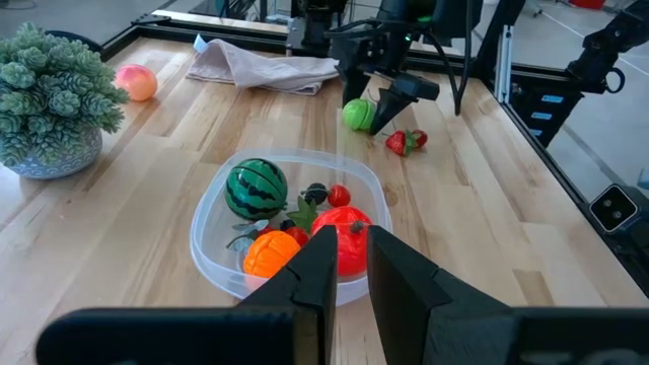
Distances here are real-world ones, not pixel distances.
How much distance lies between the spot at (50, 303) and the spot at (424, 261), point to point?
Around 31.5 cm
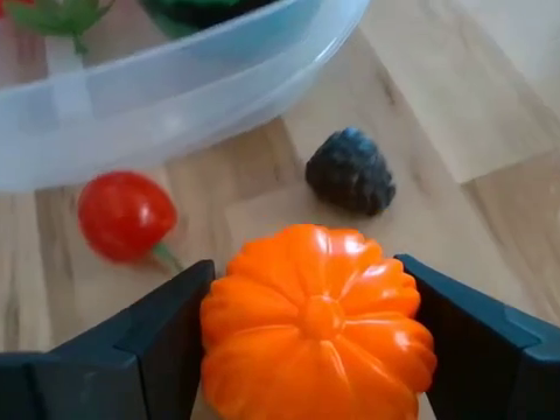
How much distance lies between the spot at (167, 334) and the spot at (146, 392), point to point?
Around 1.1 cm
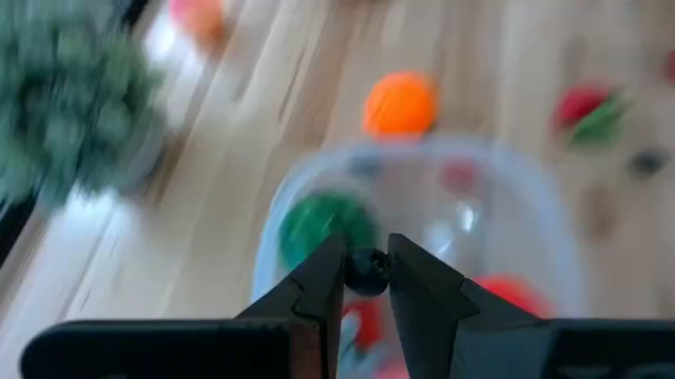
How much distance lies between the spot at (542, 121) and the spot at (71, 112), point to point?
Around 31.7 cm
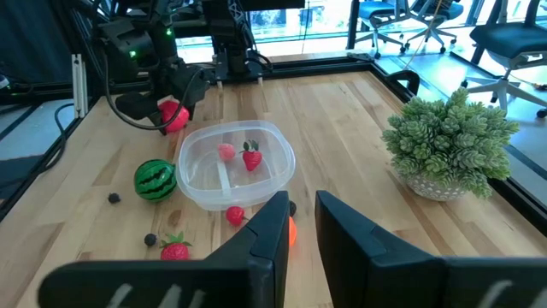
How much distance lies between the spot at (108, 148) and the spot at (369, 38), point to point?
Around 362.8 cm
